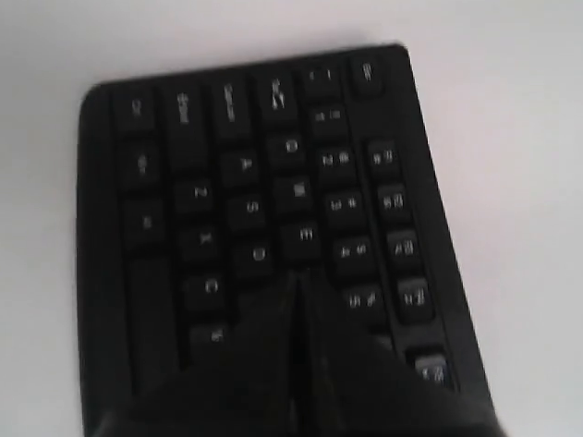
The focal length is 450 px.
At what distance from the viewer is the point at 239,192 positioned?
6.93 inches

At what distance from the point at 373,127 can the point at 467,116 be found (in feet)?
0.165

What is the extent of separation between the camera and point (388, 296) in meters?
0.170

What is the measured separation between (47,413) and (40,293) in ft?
0.150

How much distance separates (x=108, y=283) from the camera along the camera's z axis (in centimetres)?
17.3

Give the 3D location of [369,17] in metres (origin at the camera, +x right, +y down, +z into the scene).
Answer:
(0.036, -0.094, 0.210)

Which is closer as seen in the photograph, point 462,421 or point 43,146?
point 462,421

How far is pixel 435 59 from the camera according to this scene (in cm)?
20.7

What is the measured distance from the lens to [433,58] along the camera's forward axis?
207 millimetres

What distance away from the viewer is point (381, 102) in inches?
7.27

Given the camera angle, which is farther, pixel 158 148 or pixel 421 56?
pixel 421 56

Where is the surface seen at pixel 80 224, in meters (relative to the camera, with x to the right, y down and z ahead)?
(-0.083, 0.002, 0.180)

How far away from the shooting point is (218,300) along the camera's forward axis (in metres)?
0.168

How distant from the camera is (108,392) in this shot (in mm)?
167

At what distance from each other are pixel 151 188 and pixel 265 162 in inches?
1.80

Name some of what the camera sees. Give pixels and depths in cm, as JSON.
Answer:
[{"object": "keyboard", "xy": [155, 228], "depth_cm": 17.3}]

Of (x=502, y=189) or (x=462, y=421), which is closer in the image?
(x=462, y=421)

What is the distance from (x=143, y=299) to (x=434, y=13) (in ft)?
0.590
